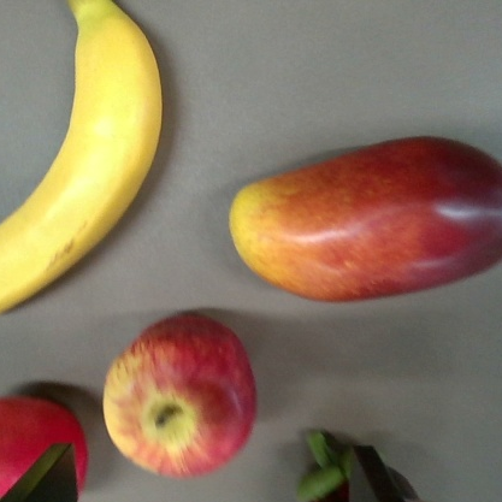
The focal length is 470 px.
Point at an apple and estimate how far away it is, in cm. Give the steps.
Position in the image: (181, 396)
Endpoints: (179, 314), (179, 477)
Size in the image = 477 - 314 = 163 px
Physical size: about 7.5 cm
Distance = focal length * physical size / size in the image = 470 * 7.5 / 163 = 21.6 cm
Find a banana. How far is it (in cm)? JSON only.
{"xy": [102, 161], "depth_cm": 20.1}
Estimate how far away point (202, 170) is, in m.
0.234
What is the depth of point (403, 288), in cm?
19.0
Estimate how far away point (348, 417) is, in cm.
26.0
